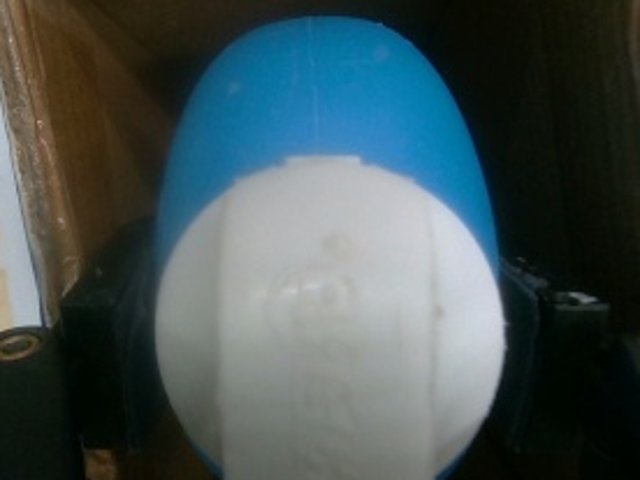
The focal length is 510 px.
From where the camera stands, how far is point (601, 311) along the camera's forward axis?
0.073 metres

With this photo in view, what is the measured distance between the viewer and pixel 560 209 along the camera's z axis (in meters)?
0.092

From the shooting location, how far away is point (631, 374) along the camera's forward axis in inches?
2.53

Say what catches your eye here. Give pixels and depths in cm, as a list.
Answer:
- open cardboard box [569, 105]: 9.5 cm

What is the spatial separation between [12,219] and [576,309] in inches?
10.73

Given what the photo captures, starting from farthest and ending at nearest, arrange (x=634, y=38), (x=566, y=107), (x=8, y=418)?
1. (x=566, y=107)
2. (x=634, y=38)
3. (x=8, y=418)

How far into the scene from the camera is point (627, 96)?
79mm

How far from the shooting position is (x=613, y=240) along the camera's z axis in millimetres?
83

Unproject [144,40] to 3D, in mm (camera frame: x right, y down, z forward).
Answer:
(-42, -48, 115)

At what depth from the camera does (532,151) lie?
0.371ft

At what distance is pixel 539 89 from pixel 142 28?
0.274ft

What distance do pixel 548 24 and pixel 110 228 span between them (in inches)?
3.46

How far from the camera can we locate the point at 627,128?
0.266 ft

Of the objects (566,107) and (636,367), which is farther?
(566,107)

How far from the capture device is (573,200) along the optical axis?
0.100 m

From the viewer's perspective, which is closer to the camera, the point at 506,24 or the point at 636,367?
the point at 636,367

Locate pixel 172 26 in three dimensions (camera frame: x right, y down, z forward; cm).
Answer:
(-3.3, -4.8, 11.0)

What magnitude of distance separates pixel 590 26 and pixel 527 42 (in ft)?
0.071
